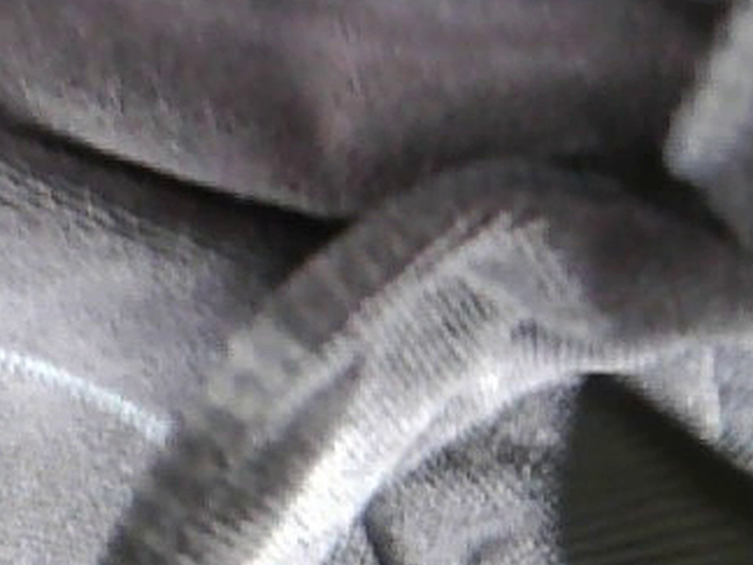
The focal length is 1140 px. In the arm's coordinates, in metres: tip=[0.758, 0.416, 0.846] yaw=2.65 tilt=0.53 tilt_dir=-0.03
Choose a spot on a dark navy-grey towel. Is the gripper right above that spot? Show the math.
Dark navy-grey towel: at (240, 1)
Spot straight below the gripper: (352, 247)
Gap right in the image ≈ -0.020 m
Gap up in the image ≈ 0.029 m
Image right, in the arm's axes = (cos(yaw), sin(yaw)) = (cos(2.65), sin(2.65)) = (-0.882, 0.472)
Image up, in the arm's axes = (-sin(yaw), cos(yaw)) = (-0.472, -0.882)
Move = gap right × image right + gap up × image up = -0.020 × (-0.882, 0.472) + 0.029 × (-0.472, -0.882) = (0.004, -0.035) m
Goal = tip + move = (0.758, 0.416) + (0.004, -0.035) = (0.762, 0.381) m
Distance to move = √(0.004² + (-0.035)²) = 0.035 m
Lined up (within 0.02 m)? 0.035 ≥ 0.02, so no
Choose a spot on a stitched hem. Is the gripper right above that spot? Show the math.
Stitched hem: at (333, 375)
Spot straight below the gripper: (352, 247)
Gap right in the image ≈ 0.012 m
Gap up in the image ≈ 0.016 m (measured parallel to the ground, though from here the point appears below the landing spot)
Image right, in the arm's axes = (cos(yaw), sin(yaw)) = (cos(2.65), sin(2.65)) = (-0.882, 0.472)
Image up, in the arm's axes = (-sin(yaw), cos(yaw)) = (-0.472, -0.882)
Move = gap right × image right + gap up × image up = 0.012 × (-0.882, 0.472) + 0.016 × (-0.472, -0.882) = (-0.018, -0.008) m
Goal = tip + move = (0.758, 0.416) + (-0.018, -0.008) = (0.740, 0.408) m
Distance to move = √((-0.018)² + (-0.008)²) = 0.01970 m
Lined up (within 0.02 m)? 0.01970 < 0.02, so yes
